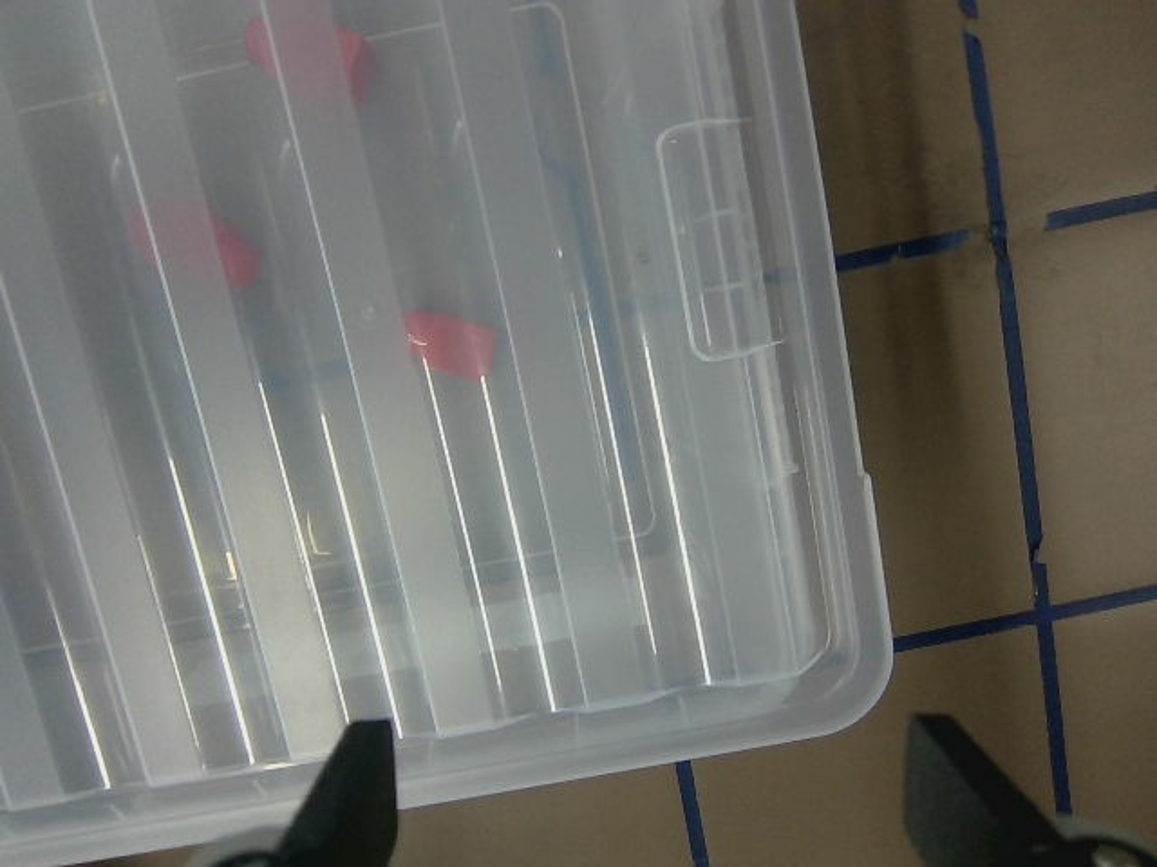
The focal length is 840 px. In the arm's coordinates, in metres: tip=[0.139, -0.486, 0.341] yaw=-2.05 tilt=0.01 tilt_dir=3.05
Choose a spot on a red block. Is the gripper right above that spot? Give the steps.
Red block: pixel (456, 347)
Where the gripper would land: (603, 473)
Error right in the picture ≈ -0.075 m
Error up in the picture ≈ 0.077 m
Picture right, in the arm's axes = (cos(yaw), sin(yaw)) = (cos(-2.05), sin(-2.05)) = (-0.461, -0.887)
Picture up, in the arm's axes = (-sin(yaw), cos(yaw)) = (0.887, -0.461)
Move = error right * picture right + error up * picture up = -0.075 * (-0.461, -0.887) + 0.077 * (0.887, -0.461) = (0.103, 0.031) m
New position = tip + move = (0.139, -0.486) + (0.103, 0.031) = (0.242, -0.455) m
Length of the move = sqrt(0.103^2 + 0.031^2) = 0.108 m
Lined up (within 0.02 m)? 0.108 >= 0.02, so no
